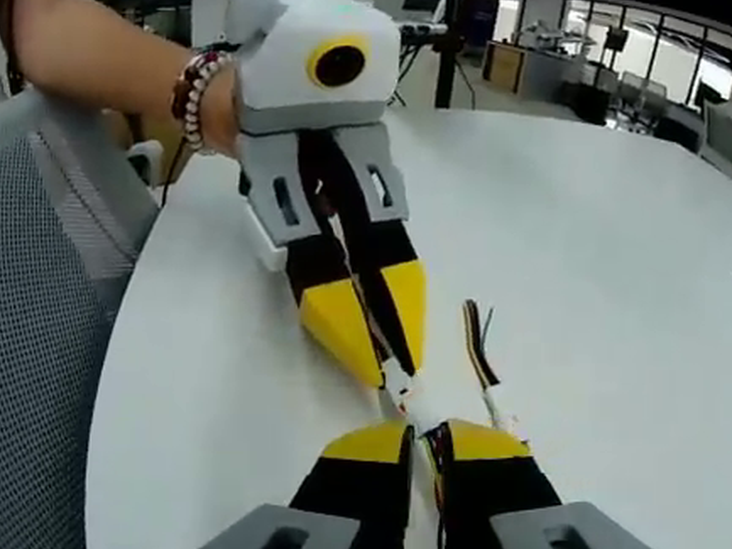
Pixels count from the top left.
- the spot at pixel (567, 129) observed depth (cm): 58.0
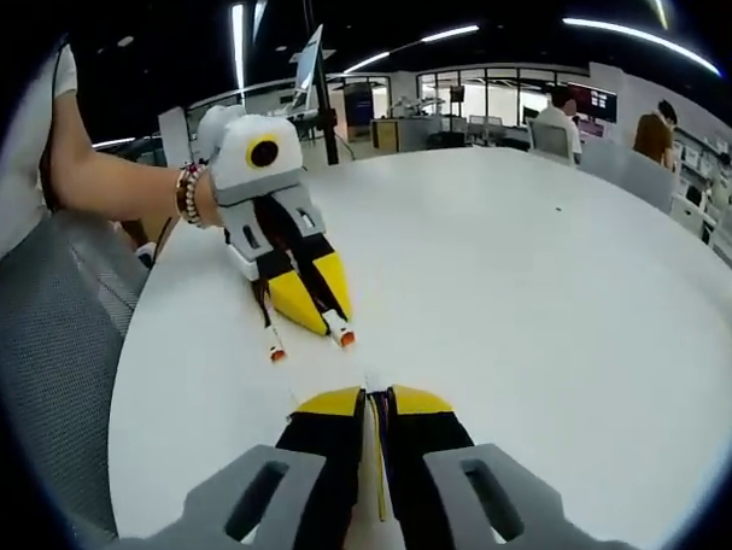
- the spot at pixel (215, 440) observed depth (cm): 10.2
